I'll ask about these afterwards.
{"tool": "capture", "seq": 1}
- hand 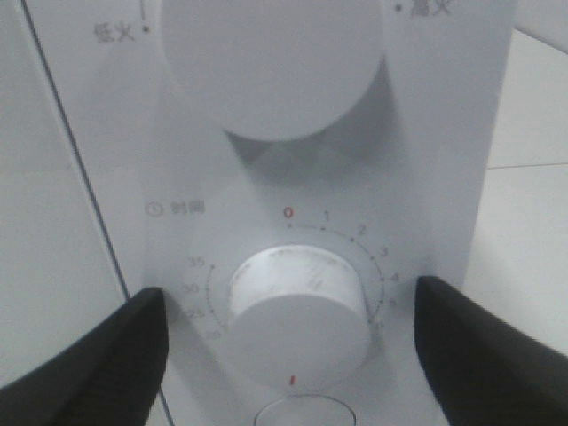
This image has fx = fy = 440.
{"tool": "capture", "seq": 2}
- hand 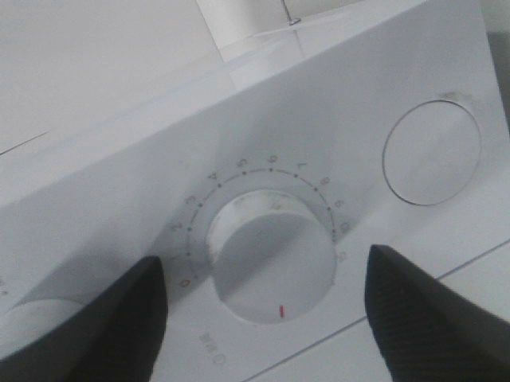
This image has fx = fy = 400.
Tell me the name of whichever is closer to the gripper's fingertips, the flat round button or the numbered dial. numbered dial
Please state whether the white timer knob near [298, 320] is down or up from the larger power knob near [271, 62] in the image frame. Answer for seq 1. down
